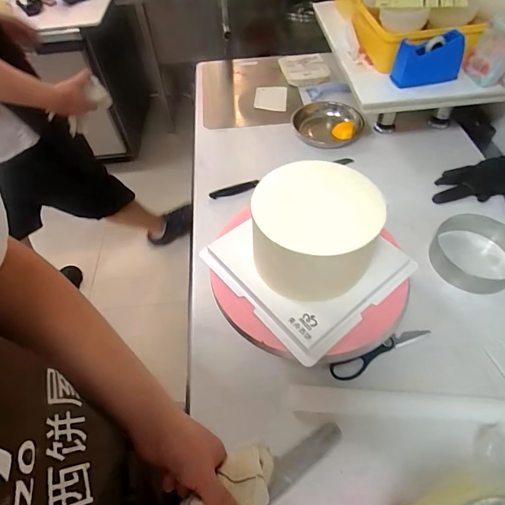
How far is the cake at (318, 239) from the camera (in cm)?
48.4
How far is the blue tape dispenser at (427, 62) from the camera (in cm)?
77.6
